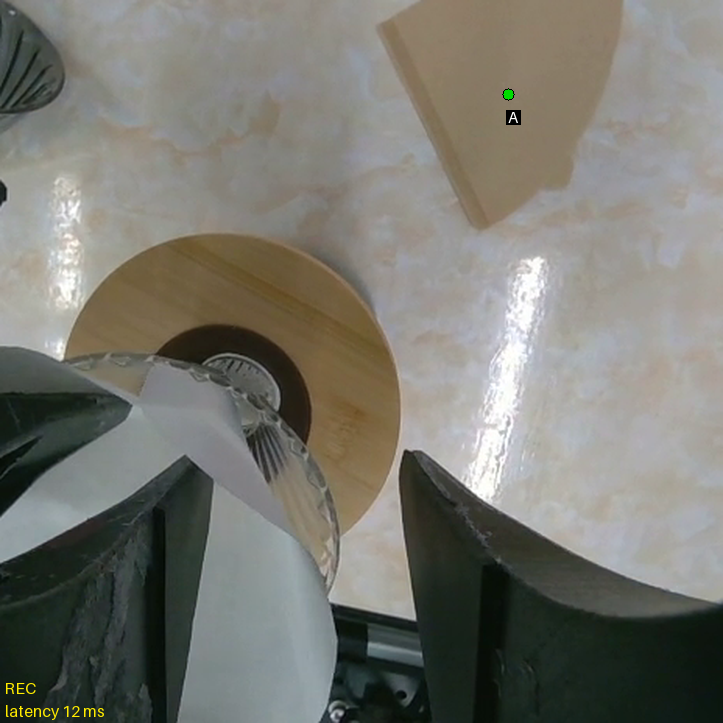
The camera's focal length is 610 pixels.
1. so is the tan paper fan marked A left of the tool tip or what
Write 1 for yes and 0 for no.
0
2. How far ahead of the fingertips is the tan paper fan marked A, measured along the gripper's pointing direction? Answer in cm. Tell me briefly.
The tan paper fan marked A: 22.5 cm.
